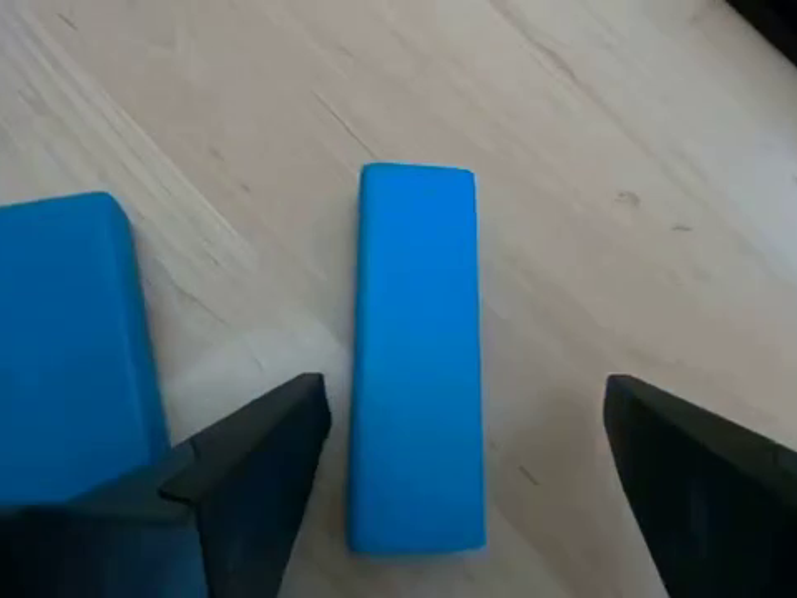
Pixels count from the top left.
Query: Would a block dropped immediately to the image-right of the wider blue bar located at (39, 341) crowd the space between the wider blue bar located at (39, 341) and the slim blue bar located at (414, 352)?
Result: yes
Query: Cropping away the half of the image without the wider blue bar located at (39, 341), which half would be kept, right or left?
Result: left
